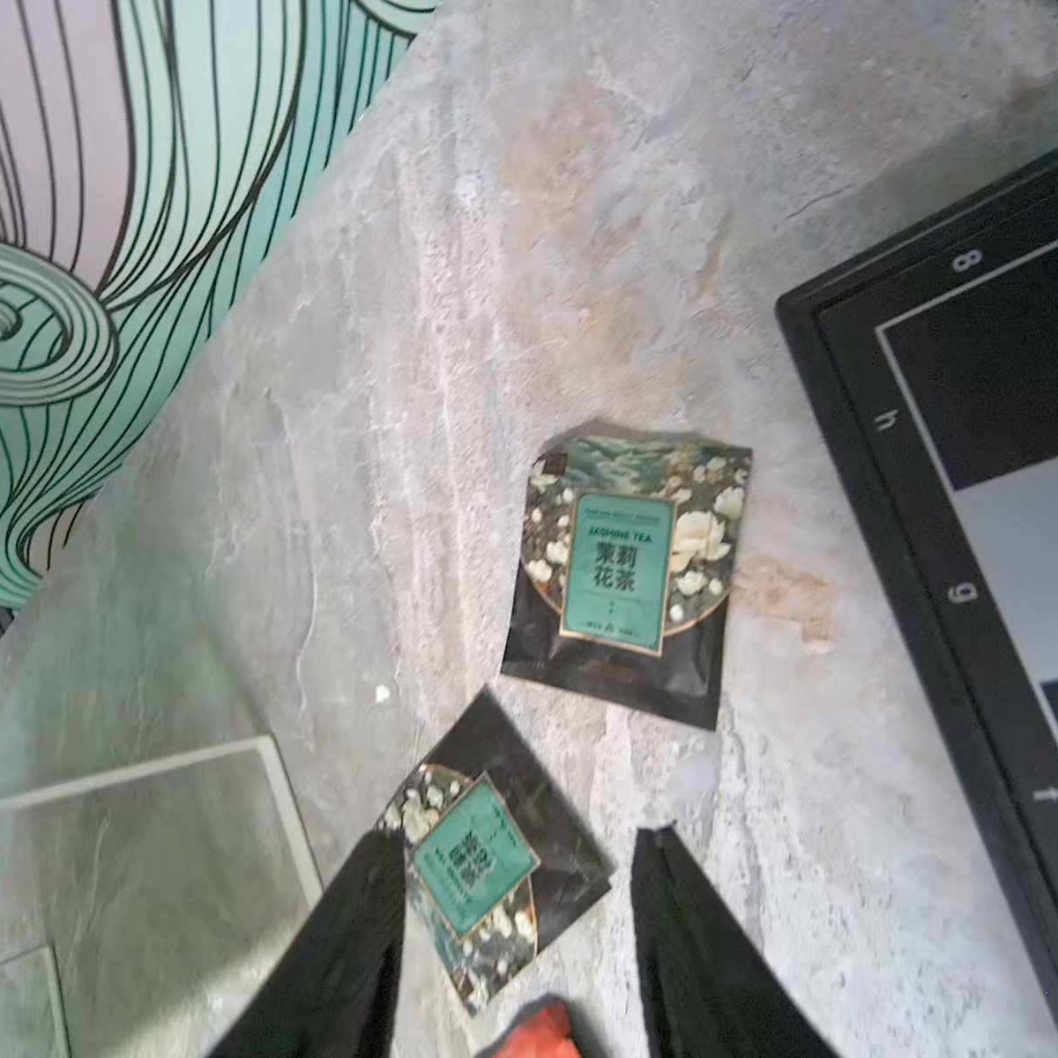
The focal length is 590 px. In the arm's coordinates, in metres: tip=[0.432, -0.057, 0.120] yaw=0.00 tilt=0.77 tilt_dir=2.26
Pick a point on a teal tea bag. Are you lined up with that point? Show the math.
Teal tea bag: pixel (474, 865)
Where the gripper would land, going straight down: (694, 729)
Error right in the image ≈ -0.084 m
Error up in the image ≈ -0.057 m
Image right, in the arm's axes = (cos(yaw), sin(yaw)) = (cos(0.00), sin(0.00)) = (1.000, 0.000)
Image up, in the arm's axes = (-sin(yaw), cos(yaw)) = (0.000, 1.000)
Move = error right · image right + error up · image up = -0.084 · (1.000, 0.000) + (-0.057) · (0.000, 1.000) = (-0.084, -0.057) m
New position = tip + move = (0.432, -0.057) + (-0.084, -0.057) = (0.348, -0.114) m
Length of the move = √((-0.084)² + (-0.057)²) = 0.102 m
Lined up (within 0.02 m)? 0.102 ≥ 0.02, so no
